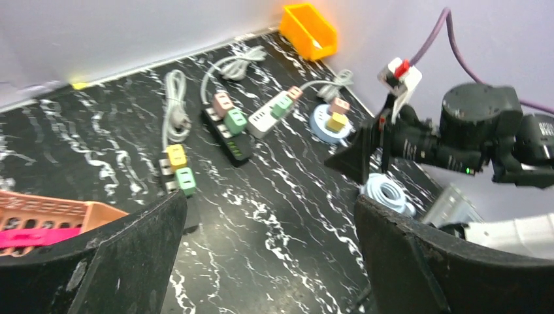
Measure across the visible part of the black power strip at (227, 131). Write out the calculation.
Real size ≈ 14.7 cm
Opposite edges: (211, 108), (247, 160)
Size in the image = sqrt((247 - 211)^2 + (160 - 108)^2) = 63 px
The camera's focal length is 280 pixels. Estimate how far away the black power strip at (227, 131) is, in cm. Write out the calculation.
Depth = focal length * real size / size in the image = 280 * 14.7 / 63 = 65.3 cm
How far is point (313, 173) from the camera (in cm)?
70.2
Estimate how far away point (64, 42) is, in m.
0.522
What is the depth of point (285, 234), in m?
0.599
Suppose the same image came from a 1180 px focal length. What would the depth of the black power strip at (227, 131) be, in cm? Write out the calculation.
Depth = focal length * real size / size in the image = 1180 * 14.7 / 63 = 275.3 cm
